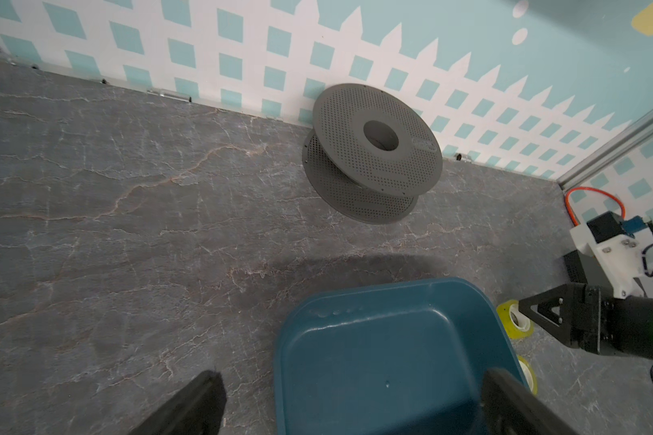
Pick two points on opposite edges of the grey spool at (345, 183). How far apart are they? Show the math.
True size ≈ 16.9 cm
Edges: (303, 156), (400, 219)
Size in pixels = √((400 - 303)² + (219 - 156)²) = 116 px
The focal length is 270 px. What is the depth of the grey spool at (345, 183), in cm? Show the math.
Depth = focal length × true size / size in pixels = 270 × 16.9 / 116 = 39.3 cm
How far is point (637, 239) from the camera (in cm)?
29.9
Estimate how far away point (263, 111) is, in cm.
44.6
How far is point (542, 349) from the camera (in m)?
0.389
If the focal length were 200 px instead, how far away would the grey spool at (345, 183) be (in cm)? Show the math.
Depth = focal length × true size / size in pixels = 200 × 16.9 / 116 = 29.1 cm
